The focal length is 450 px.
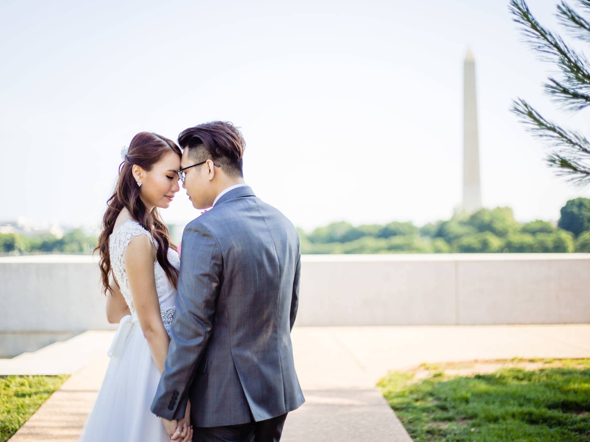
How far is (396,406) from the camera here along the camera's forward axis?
3781mm

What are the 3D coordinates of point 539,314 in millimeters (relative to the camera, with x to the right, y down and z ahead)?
(3909, 1491, 7131)

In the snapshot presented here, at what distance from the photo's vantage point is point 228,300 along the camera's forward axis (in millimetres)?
1603

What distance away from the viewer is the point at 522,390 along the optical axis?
13.1 feet

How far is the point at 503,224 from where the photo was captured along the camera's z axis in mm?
41282

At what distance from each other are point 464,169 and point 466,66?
7240 millimetres

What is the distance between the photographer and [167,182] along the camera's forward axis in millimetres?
2034

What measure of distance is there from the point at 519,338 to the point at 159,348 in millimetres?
5814

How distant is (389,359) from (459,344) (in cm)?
127

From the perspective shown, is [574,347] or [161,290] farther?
[574,347]

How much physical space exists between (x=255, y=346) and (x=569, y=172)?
2653mm

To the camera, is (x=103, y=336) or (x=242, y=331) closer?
(x=242, y=331)

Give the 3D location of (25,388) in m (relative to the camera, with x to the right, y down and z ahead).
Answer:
(-2.48, 1.54, 4.09)

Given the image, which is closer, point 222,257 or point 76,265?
point 222,257

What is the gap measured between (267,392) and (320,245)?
42.3 metres

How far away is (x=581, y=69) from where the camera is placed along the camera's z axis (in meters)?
3.09

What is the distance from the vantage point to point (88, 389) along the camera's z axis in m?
4.05

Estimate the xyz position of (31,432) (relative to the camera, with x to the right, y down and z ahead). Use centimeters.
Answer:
(-190, 153, 321)

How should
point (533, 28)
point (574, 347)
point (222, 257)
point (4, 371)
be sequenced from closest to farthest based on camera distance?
point (222, 257), point (533, 28), point (4, 371), point (574, 347)

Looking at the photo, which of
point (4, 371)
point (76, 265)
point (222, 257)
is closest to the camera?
point (222, 257)

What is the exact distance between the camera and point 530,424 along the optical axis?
3.34m

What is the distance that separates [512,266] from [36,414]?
6674 millimetres

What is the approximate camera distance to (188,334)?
5.05ft
